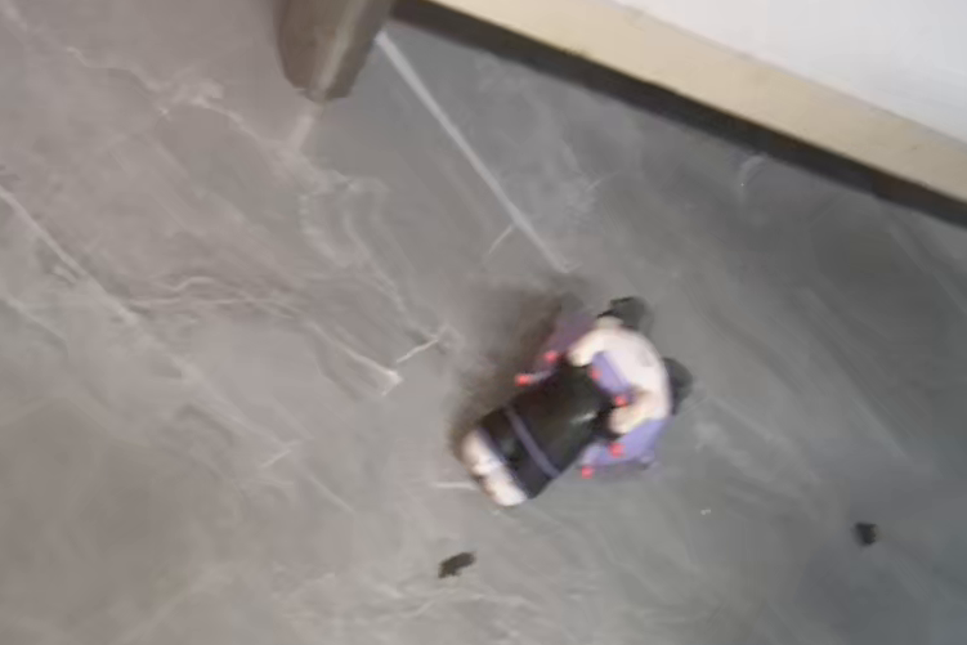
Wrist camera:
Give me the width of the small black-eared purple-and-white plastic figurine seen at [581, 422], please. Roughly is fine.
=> 5 cm.
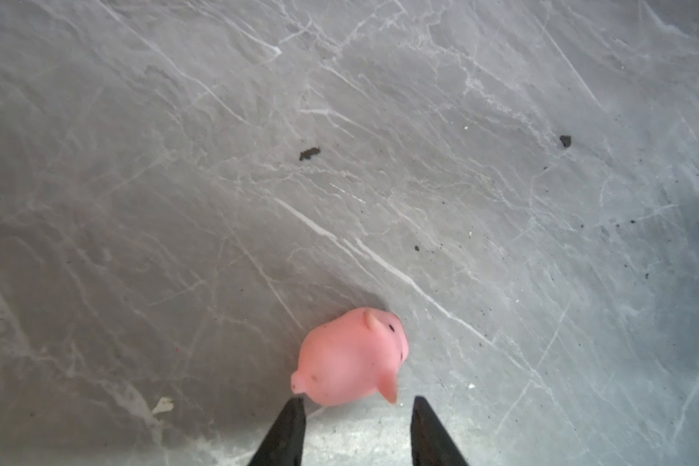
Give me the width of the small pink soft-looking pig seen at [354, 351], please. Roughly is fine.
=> 4 cm.
